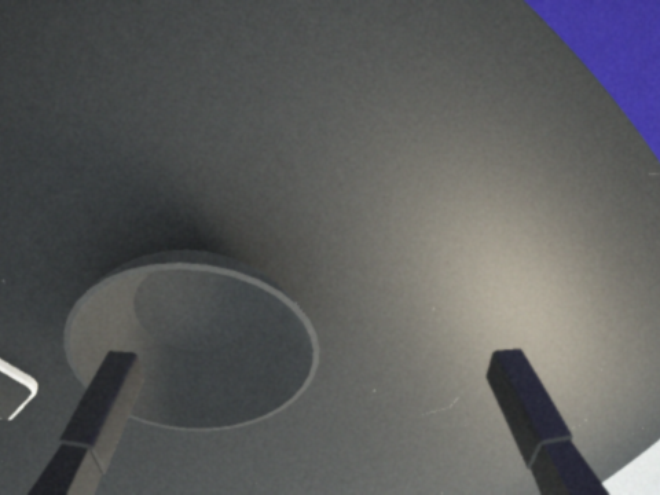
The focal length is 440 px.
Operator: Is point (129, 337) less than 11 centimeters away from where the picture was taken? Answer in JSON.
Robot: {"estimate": false}
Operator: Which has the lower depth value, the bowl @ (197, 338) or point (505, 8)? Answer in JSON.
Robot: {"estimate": "point (505, 8)"}
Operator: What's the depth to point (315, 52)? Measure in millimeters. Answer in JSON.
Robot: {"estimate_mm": 163}
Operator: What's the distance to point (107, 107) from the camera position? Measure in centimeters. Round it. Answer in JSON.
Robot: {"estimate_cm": 16}
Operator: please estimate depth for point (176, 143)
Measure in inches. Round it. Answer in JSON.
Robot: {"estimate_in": 7}
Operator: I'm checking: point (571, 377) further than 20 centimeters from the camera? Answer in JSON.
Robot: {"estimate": true}
